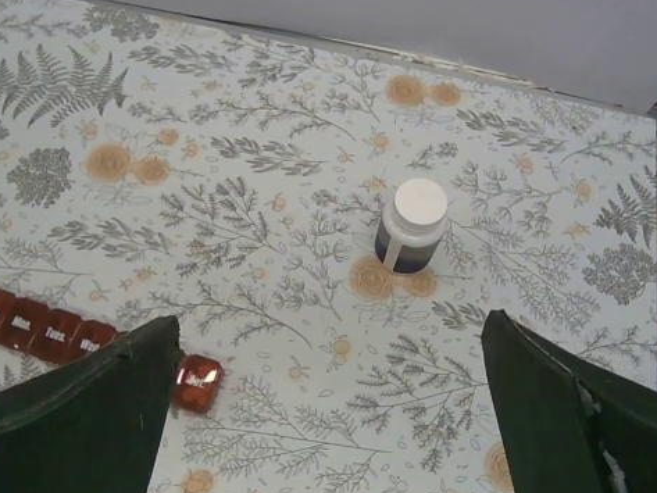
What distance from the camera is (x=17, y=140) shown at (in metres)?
0.51

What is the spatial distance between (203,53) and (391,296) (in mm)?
313

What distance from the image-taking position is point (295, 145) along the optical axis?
0.51 meters

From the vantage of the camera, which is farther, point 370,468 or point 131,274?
point 131,274

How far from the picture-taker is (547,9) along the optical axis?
1.610 feet

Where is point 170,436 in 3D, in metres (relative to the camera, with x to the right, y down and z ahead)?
(-0.118, 0.142, 0.405)

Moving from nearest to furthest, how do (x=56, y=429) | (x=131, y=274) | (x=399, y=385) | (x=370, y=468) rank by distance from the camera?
(x=56, y=429), (x=370, y=468), (x=399, y=385), (x=131, y=274)

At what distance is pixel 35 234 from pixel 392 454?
0.35 m

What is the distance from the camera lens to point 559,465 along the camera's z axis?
9.9cm

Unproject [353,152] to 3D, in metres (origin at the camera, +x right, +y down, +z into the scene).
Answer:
(0.023, -0.088, 0.514)

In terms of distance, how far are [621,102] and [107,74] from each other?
0.52 meters

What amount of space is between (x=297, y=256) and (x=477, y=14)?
28.4 centimetres

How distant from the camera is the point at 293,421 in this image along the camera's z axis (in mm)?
413

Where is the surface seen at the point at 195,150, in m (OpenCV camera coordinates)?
(-0.123, -0.088, 0.509)

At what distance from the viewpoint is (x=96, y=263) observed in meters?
0.46

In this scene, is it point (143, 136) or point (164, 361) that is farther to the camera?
point (143, 136)

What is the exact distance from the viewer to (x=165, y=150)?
19.99 inches

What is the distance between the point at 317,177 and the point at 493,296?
0.617 ft

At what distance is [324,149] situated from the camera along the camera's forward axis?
20.24 inches

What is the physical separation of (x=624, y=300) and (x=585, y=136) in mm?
168

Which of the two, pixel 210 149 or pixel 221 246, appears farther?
pixel 210 149

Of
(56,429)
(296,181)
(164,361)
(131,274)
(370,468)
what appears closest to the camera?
(56,429)

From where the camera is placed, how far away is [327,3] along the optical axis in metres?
0.54
